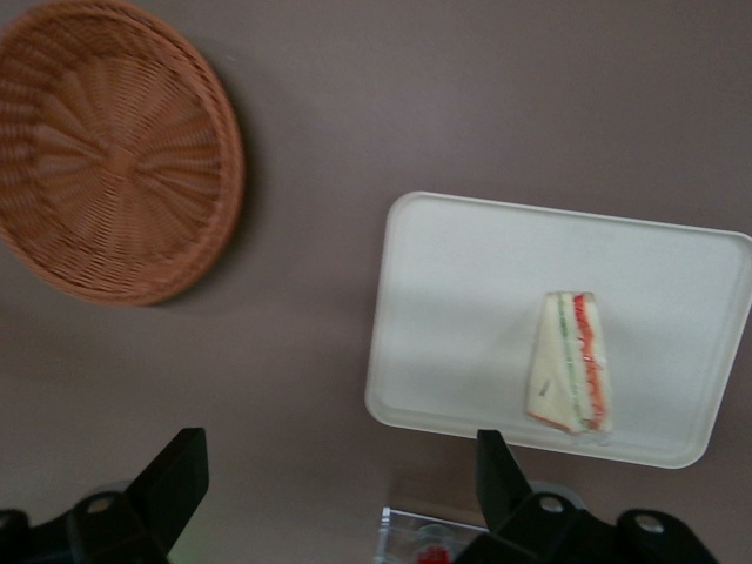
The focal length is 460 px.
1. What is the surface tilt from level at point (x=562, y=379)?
~60°
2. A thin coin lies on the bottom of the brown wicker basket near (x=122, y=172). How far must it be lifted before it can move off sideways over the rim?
~4.8 centimetres
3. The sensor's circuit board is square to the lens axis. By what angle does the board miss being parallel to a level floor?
~13°
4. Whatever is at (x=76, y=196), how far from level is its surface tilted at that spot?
~2°
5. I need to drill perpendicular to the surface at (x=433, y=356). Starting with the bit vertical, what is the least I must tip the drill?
~1°
